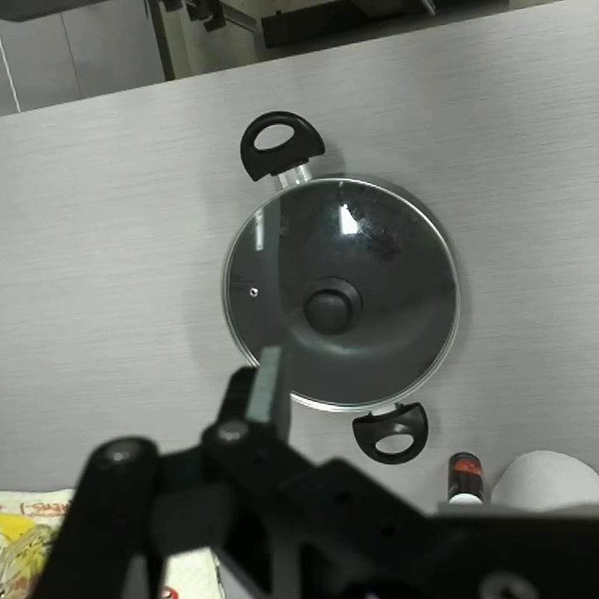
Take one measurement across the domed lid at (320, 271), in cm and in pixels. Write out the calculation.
True size ≈ 24.8 cm
Opposite edges: (252, 215), (437, 367)
Size in the image = √((437 - 252)² + (367 - 215)²) = 239 px
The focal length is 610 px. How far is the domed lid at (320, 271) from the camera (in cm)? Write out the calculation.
Depth = focal length × true size / size in the image = 610 × 24.8 / 239 = 63.3 cm
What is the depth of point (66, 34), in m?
1.10
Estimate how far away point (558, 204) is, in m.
0.66
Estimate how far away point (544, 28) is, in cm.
61.3
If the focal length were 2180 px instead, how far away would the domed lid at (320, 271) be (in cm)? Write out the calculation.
Depth = focal length × true size / size in the image = 2180 × 24.8 / 239 = 226.2 cm
